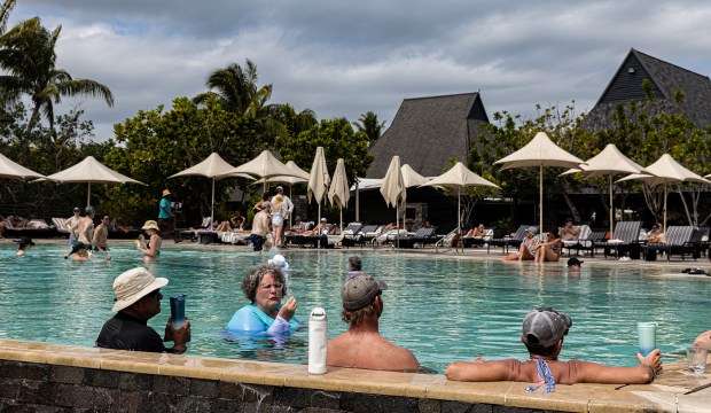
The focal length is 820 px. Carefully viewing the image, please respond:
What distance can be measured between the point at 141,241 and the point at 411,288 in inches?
448

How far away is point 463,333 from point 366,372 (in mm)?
4851

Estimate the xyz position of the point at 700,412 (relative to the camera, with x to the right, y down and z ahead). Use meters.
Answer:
(1.49, 0.89, 3.56)

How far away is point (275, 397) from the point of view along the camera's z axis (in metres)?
4.30

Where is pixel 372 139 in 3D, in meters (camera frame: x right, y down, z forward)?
(1.35, -5.46, 66.94)

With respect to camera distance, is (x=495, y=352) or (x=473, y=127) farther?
(x=473, y=127)

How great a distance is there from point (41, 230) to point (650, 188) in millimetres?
22584

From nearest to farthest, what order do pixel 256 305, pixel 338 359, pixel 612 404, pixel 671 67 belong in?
pixel 612 404 → pixel 338 359 → pixel 256 305 → pixel 671 67

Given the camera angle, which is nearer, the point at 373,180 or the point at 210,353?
the point at 210,353

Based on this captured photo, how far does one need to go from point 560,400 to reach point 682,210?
33132mm

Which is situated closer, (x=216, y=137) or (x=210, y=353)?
(x=210, y=353)

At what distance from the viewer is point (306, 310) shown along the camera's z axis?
10.6 m

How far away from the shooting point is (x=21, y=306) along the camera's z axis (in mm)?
10648

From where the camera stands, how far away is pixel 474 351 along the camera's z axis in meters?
8.05

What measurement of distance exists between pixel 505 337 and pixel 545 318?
481cm

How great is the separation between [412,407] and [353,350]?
90cm

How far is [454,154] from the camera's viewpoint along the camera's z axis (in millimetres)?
44250

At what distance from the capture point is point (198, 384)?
14.6ft

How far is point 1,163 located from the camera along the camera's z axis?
26.9 m

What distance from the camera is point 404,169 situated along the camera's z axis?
32.1 m

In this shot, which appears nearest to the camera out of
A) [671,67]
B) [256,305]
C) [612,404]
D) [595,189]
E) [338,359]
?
[612,404]

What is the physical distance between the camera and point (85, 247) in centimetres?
1831

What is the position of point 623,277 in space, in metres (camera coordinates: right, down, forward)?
(5.19, 1.37, 15.94)
